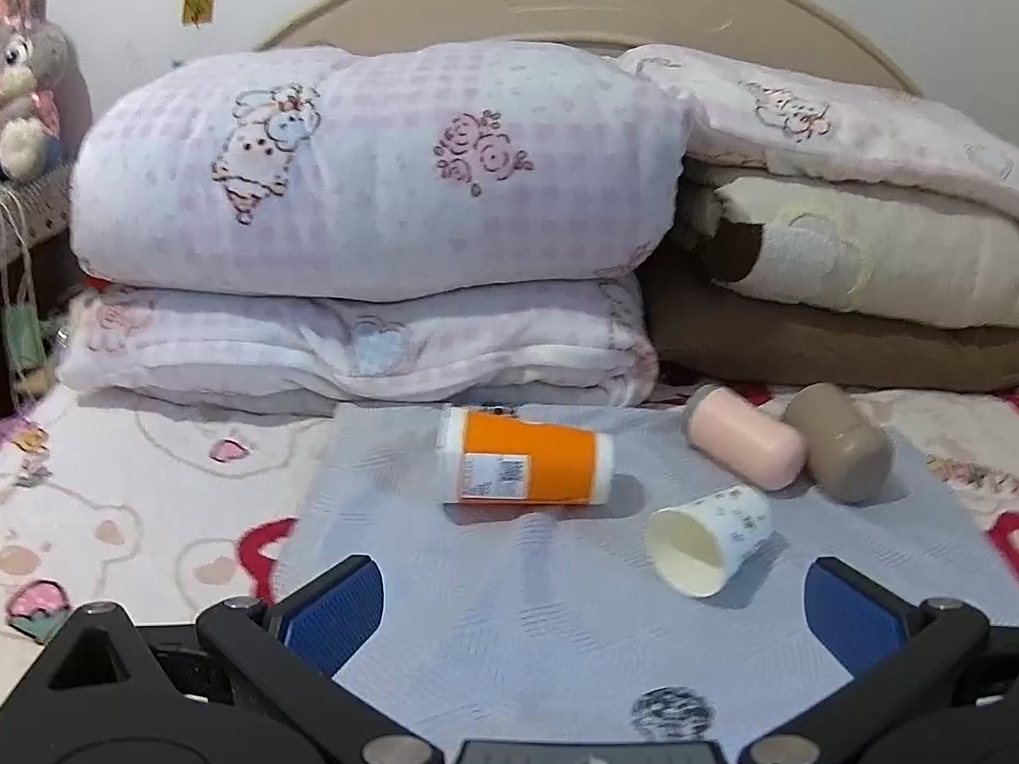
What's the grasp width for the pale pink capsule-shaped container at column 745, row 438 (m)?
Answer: 0.060 metres wide.
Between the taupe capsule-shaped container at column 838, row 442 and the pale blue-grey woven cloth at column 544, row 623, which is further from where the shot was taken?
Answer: I think the taupe capsule-shaped container.
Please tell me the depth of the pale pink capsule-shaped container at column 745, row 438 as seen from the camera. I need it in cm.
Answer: Depth: 56.7 centimetres.
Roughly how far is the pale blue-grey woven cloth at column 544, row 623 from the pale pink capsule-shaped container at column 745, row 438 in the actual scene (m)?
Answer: Roughly 0.249 metres.
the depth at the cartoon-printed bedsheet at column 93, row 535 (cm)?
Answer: That's 43.9 centimetres.
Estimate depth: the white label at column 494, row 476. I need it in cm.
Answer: Looks like 48.7 centimetres.
